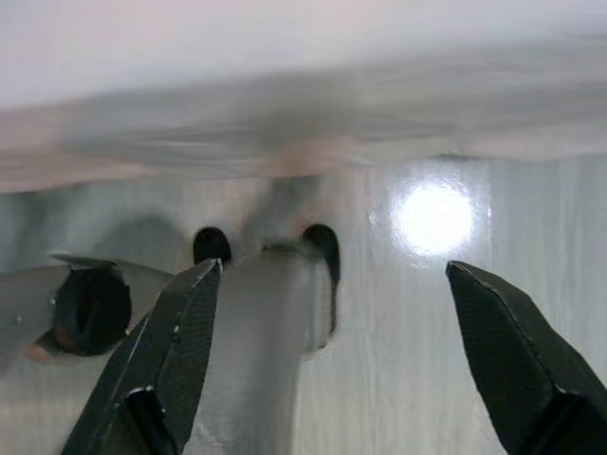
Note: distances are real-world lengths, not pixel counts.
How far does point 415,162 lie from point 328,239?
0.18m

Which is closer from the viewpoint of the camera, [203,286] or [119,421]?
[119,421]

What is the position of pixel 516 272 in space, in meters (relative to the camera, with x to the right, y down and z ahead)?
(0.323, 0.078, 0.584)

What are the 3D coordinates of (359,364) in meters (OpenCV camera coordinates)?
(0.092, 0.237, 0.634)

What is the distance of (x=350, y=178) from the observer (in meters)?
0.61

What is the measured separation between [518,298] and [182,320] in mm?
73

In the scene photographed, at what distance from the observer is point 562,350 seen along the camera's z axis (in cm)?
7.2

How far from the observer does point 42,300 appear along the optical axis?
1.040 ft

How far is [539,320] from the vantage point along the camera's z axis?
0.08 m

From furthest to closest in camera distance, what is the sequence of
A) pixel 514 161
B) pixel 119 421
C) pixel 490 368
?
pixel 514 161 > pixel 490 368 > pixel 119 421

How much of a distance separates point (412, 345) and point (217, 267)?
0.57 meters

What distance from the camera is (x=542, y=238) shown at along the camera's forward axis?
1.881 ft

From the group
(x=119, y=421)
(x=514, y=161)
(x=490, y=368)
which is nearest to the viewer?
(x=119, y=421)

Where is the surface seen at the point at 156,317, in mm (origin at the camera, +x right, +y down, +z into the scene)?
(-31, 20, 80)

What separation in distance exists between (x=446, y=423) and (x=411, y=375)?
9.6 centimetres

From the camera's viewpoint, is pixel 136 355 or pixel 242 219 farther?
pixel 242 219

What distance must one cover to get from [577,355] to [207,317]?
0.08m

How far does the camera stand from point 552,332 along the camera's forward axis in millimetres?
77

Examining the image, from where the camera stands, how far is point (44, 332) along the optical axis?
0.32 m

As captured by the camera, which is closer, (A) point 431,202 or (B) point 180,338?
(B) point 180,338

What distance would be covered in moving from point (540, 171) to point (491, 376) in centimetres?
57.8

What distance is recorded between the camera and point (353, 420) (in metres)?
0.64

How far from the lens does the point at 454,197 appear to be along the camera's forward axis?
0.59m
